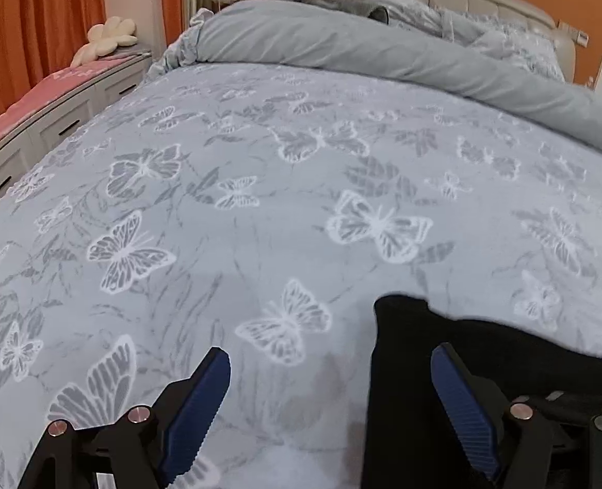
Depth estimate for point [449, 253], please. Report lengths in inches. Format: JSON -> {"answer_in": 12.3}
the depth at point [553, 63]? Report lengths in inches. Format: JSON -> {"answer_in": 37.3}
is point [142, 345] further away than 4 in from cam
Format: JSON -> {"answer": true}
